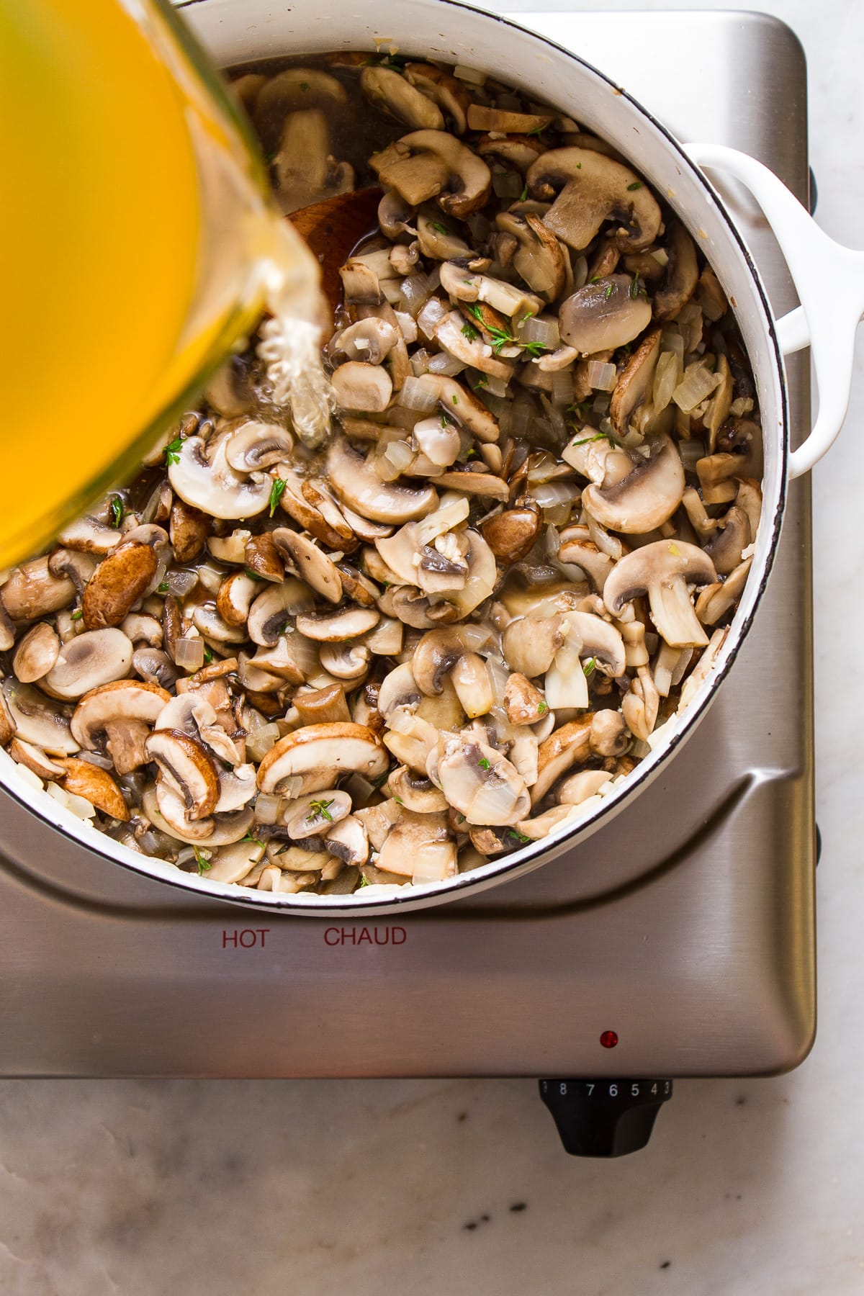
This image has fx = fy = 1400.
**Question:** How far from the camera would you say the wooden spoon is?
**Answer:** 46.4 cm

**Question:** What distance separates pixel x=467, y=136 from the camera?
**Answer:** 45.3 cm

**Question:** How far is pixel x=710, y=806 from where the picture was taken?
**Answer:** 45.8 cm

**Question:** Work out how far the black control knob is from the camera's viewpoint.
**Answer:** 46.4 cm

**Question:** How far off is the sliced mushroom seen at x=593, y=199 from whoever took this picture?
**Answer:** 44.0 cm

